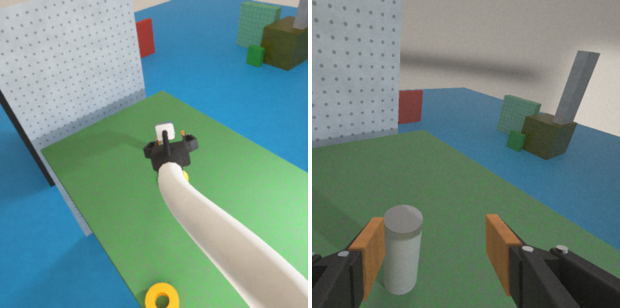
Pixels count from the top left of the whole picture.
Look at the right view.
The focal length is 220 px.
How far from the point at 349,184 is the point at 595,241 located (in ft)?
1.199

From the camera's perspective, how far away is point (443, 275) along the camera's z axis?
23.6 centimetres

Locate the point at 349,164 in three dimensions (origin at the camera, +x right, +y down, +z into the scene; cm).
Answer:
(-21.5, 2.0, 38.5)

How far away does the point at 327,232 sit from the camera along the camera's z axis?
24.9cm

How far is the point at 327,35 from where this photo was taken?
0.488m

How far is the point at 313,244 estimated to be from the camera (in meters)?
0.232

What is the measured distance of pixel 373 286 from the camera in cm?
20.9

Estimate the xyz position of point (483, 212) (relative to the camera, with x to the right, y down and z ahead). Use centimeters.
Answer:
(2.4, 8.8, 34.0)

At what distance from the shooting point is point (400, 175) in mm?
386

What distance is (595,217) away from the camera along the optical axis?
1.922 meters

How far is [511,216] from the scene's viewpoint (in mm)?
345

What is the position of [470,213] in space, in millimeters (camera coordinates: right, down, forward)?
(4, 87, 332)

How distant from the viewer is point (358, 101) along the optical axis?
1.977 ft
